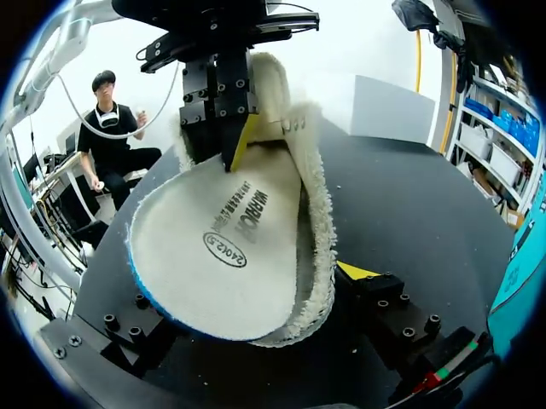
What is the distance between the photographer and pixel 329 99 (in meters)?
0.420

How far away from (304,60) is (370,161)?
1299 millimetres

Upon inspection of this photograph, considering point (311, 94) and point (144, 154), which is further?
point (144, 154)

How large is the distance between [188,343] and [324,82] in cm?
59.1

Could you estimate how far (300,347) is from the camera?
8.0 cm

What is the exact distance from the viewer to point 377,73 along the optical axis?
1095mm

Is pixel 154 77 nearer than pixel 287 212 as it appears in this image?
No

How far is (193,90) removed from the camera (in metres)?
0.092

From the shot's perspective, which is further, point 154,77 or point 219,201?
point 154,77

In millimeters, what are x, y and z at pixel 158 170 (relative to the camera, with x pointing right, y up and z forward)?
(-197, 54, 258)

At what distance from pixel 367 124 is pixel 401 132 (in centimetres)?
11.5

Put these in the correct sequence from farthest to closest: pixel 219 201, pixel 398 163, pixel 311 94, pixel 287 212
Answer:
pixel 311 94 > pixel 398 163 > pixel 287 212 > pixel 219 201

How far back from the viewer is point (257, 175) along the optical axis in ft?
0.403

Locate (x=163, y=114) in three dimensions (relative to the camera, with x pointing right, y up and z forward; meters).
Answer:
(-0.954, 0.759, 1.200)

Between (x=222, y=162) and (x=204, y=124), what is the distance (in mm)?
27

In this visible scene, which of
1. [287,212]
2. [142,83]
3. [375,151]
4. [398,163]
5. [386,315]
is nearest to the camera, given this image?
[386,315]

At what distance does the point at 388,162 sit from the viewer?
257 millimetres

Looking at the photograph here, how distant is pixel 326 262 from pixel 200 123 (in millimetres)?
107

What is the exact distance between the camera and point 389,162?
0.258 metres

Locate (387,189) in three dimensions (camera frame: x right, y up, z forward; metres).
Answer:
(0.145, 0.017, 0.198)

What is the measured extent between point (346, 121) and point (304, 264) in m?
0.377

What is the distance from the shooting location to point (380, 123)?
13.32 inches

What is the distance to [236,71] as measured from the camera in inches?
3.32
